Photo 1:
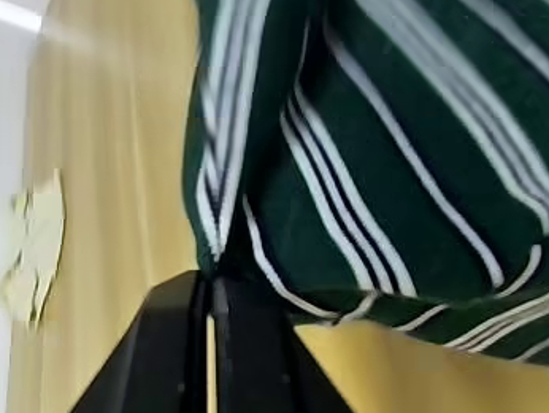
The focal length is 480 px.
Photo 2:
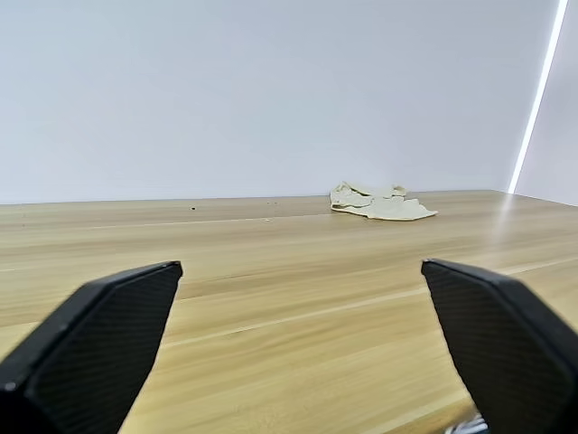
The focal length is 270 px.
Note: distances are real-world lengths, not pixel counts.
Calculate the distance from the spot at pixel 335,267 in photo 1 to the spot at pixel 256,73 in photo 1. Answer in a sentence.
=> The 3D distance between the spot at pixel 335,267 in photo 1 and the spot at pixel 256,73 in photo 1 comes to 1.7 in.
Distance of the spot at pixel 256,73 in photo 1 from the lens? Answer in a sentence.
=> The estimated depth of the spot at pixel 256,73 in photo 1 from the camera is 4.0 in.
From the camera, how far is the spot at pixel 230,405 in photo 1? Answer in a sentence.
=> The distance between the lens and the spot at pixel 230,405 in photo 1 is 2.4 in.
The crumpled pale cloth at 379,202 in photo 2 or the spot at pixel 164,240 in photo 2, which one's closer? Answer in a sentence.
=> When the spot at pixel 164,240 in photo 2 and the crumpled pale cloth at 379,202 in photo 2 are compared by distance to the camera, the closer is the spot at pixel 164,240 in photo 2.
